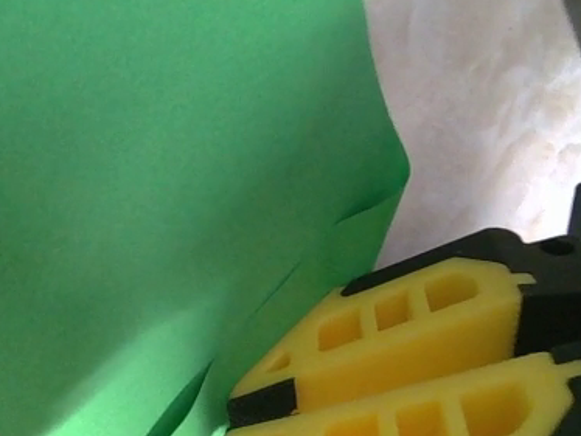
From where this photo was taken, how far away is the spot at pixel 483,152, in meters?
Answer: 0.174 m
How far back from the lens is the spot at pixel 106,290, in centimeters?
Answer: 9.7 cm
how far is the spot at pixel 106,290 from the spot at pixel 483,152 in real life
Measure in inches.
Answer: 4.6 in
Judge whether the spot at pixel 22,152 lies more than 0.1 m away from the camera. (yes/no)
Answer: no
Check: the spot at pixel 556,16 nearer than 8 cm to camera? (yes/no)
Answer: no
